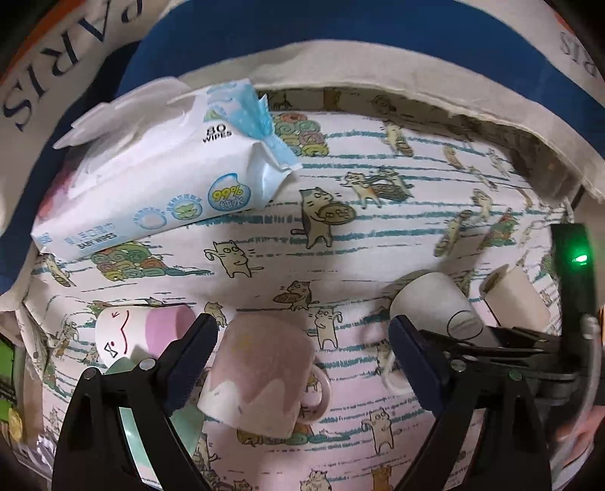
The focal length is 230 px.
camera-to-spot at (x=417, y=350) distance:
80 millimetres
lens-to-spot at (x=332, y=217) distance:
158 millimetres
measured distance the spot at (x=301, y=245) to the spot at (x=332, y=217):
30 millimetres
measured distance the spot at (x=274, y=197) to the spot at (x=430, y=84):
161 millimetres
